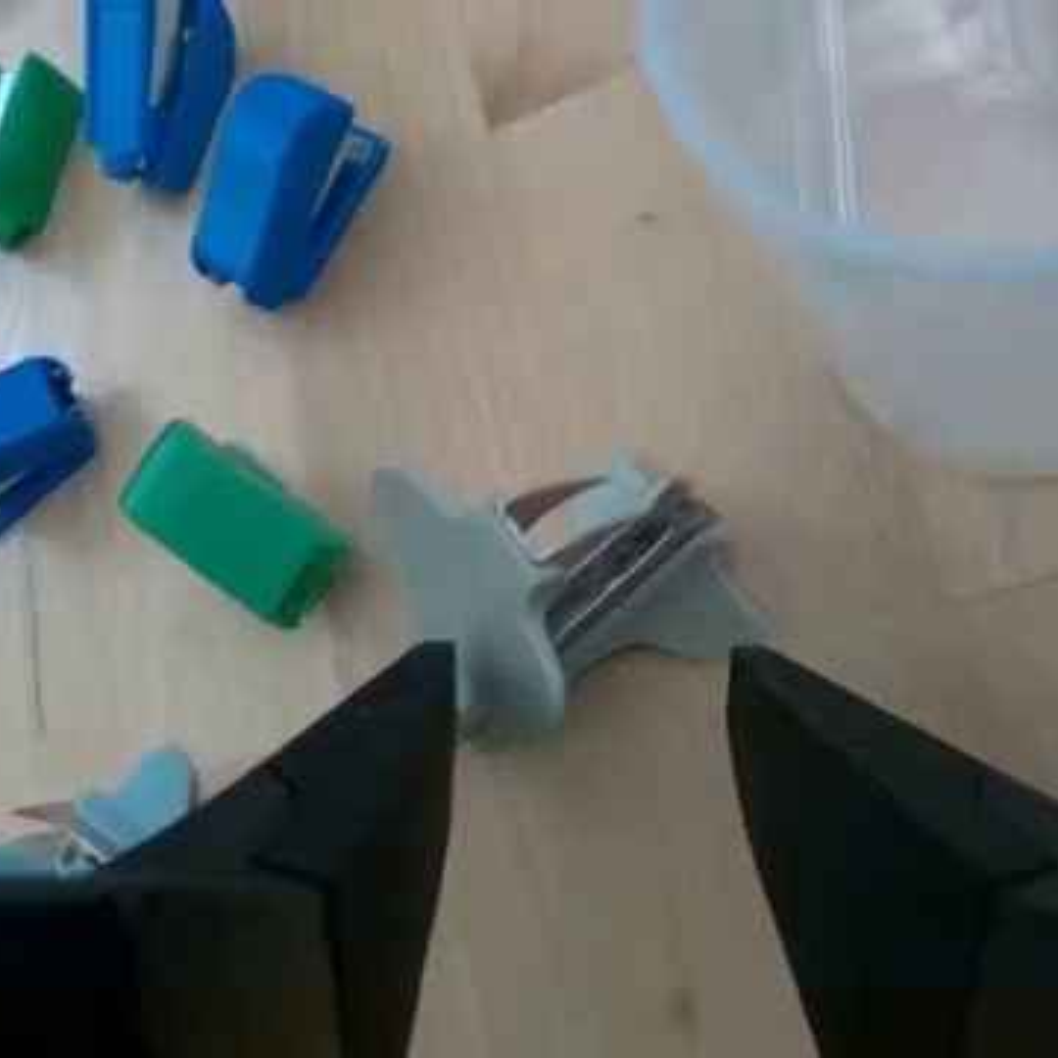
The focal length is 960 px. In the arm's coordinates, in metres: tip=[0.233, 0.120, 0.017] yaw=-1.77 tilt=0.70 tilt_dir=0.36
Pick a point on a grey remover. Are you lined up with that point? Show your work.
Grey remover: at (556, 598)
Spot straight below the gripper: (679, 702)
Gap right in the image ≈ -0.015 m
Gap up in the image ≈ 0.014 m
Image right, in the arm's axes = (cos(yaw), sin(yaw)) = (cos(-1.77), sin(-1.77)) = (-0.198, -0.980)
Image up, in the arm's axes = (-sin(yaw), cos(yaw)) = (0.980, -0.198)
Move = gap right * image right + gap up * image up = -0.015 * (-0.198, -0.980) + 0.014 * (0.980, -0.198) = (0.017, 0.012) m
Target = tip + move = (0.233, 0.120) + (0.017, 0.012) = (0.250, 0.132) m
Distance to move = sqrt(0.017^2 + 0.012^2) = 0.021 m
Lined up (within 0.02 m)? 0.021 >= 0.02, so no
